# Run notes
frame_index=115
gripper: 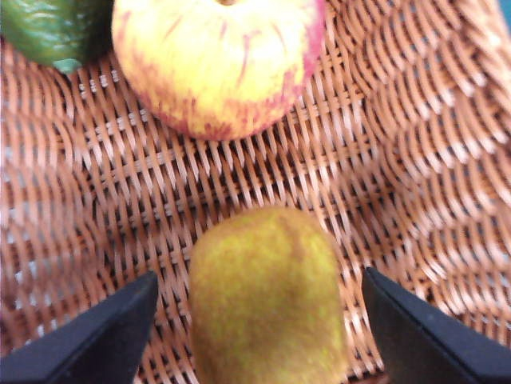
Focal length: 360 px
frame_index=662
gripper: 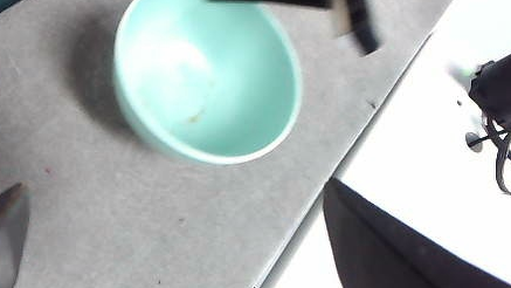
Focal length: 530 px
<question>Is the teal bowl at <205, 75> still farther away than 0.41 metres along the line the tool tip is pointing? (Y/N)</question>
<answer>N</answer>
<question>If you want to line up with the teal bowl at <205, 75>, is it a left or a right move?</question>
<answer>right</answer>
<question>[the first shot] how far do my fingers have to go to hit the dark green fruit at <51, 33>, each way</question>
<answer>To get to the dark green fruit at <51, 33>: 0.076 metres left, 0.079 metres up and 0.036 metres forward.</answer>
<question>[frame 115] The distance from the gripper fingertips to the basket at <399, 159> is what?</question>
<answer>Roughly 0.082 metres.</answer>
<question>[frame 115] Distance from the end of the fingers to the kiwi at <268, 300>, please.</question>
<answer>About 0.013 metres.</answer>
